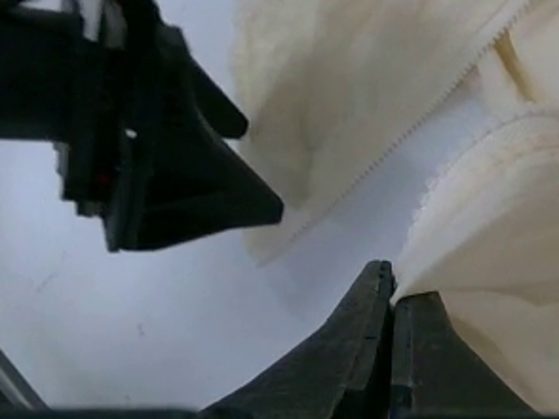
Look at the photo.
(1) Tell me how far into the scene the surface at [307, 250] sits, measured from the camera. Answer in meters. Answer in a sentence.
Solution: The camera sees the surface at [307, 250] at a depth of 0.40m.
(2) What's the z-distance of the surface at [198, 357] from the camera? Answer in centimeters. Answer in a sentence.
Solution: From the lens, the surface at [198, 357] is about 44cm away.
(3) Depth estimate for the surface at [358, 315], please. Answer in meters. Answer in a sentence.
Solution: The camera sees the surface at [358, 315] at a depth of 0.11m.
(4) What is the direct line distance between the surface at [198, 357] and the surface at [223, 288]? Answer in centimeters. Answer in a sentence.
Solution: As the crow flies, the surface at [198, 357] to the surface at [223, 288] is 4cm.
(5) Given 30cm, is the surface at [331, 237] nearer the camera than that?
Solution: No
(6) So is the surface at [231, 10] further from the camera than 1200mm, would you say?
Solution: No
